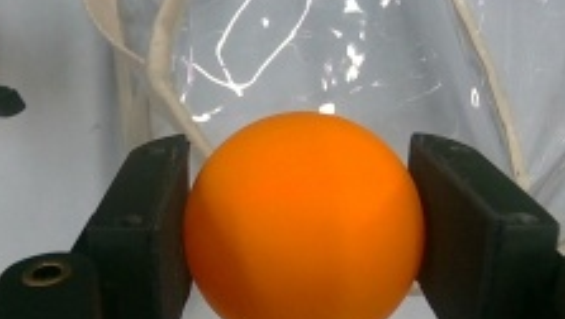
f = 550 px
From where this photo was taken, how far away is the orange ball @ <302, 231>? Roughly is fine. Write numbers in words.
eighty-eight millimetres
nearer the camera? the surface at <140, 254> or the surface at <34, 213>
the surface at <140, 254>
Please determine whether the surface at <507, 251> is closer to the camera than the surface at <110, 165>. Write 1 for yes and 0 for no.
1
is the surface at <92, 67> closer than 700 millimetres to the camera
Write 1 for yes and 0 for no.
1
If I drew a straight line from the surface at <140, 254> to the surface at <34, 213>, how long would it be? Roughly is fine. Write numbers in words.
three hundred eight millimetres
